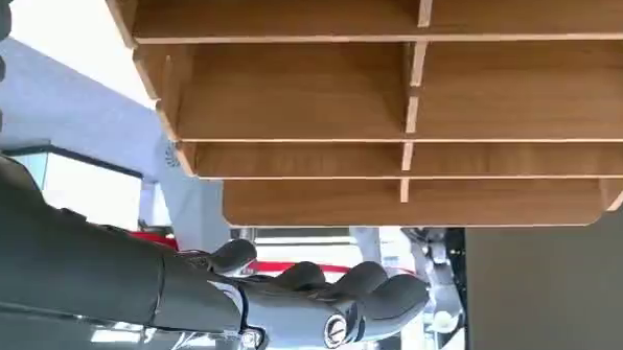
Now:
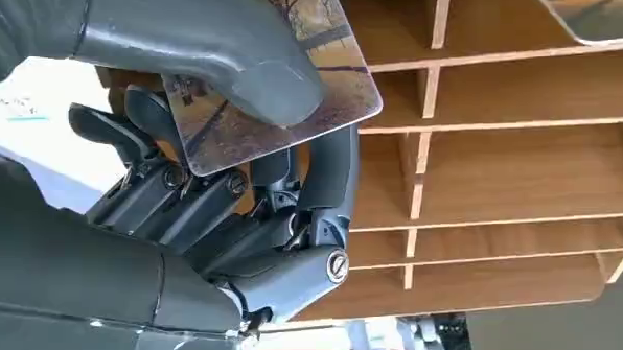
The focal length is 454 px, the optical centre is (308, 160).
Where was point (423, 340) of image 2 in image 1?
[433, 261]
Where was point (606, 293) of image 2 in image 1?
out of view
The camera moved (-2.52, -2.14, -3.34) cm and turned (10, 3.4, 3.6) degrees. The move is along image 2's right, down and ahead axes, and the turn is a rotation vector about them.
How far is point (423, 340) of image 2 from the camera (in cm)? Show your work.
Same point in image 1: (433, 261)
Lens distortion: small
Corrected for the turn = (433, 261) rotated by (-10, -3.4, -3.6) degrees = (419, 338)
Parallax in x = 419 - 423 = -4 px, too small to triangulate
Depth ≈ 187.5 cm
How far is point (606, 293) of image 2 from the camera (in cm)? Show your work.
Same point in image 1: out of view, so can't triangulate
Depth ≈ 34.6 cm
